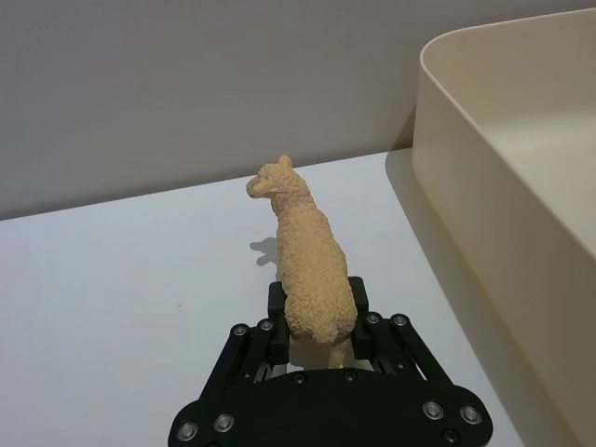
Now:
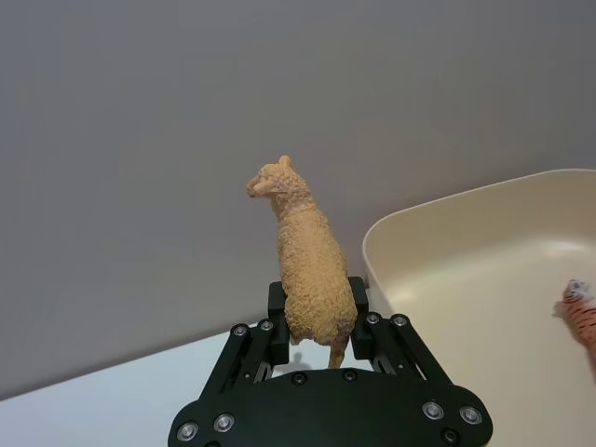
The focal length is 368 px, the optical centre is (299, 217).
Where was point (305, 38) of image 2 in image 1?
out of view
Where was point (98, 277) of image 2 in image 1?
[28, 52]
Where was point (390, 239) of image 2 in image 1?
[451, 67]
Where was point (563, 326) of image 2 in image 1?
out of view
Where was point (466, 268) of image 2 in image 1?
[534, 131]
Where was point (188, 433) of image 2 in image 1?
on the gripper
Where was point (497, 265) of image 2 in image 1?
[575, 133]
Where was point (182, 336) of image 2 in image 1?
[155, 173]
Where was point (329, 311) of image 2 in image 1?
moved
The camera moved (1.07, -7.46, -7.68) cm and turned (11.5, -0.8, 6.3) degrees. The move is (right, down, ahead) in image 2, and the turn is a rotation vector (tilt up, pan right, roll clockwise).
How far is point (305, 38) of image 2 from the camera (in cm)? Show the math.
In image 1: out of view, so can't triangulate
Depth by eye ≈ 23.9 cm
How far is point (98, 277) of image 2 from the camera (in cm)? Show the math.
In image 1: (28, 52)
Lens distortion: small
Without the rotation = (28, 52) rotated by (-11.5, 0.8, -6.3) degrees = (40, 163)
Parallax in y = 163 − 277 = -114 px
Pixels from centre = 163 − 217 = -54 px
Depth = (focal length × move down − pixels from centre × move ahead) ÷ parallax = (368 × (-7.46) − (-54) × (-7.68)) ÷ (-114) = (-2745.28 − 414.72) ÷ (-114) = -3160 ÷ (-114) = 27.7 cm
